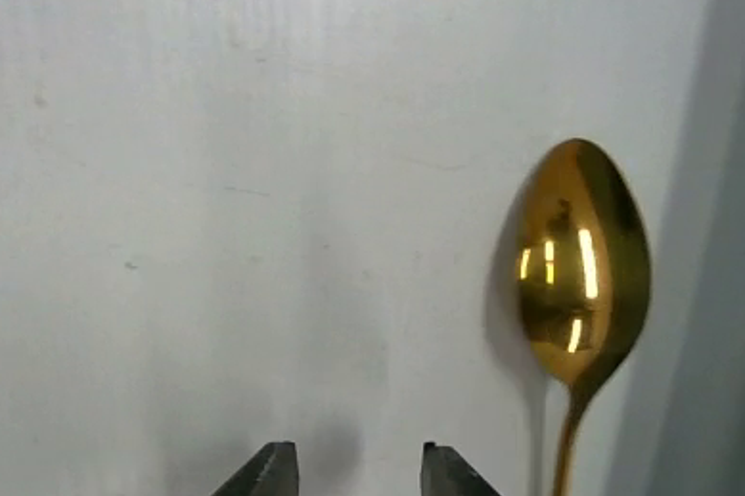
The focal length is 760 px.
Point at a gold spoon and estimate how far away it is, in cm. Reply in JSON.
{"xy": [585, 261], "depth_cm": 16.2}
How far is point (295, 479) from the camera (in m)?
0.142
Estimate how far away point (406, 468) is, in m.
0.178
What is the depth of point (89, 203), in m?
0.126
